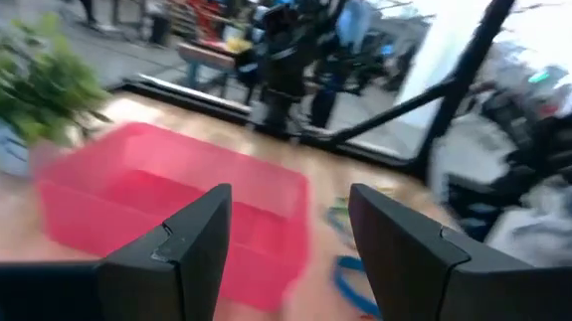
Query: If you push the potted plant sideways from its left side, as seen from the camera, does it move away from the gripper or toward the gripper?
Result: toward the gripper
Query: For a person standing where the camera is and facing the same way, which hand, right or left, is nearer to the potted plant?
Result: left
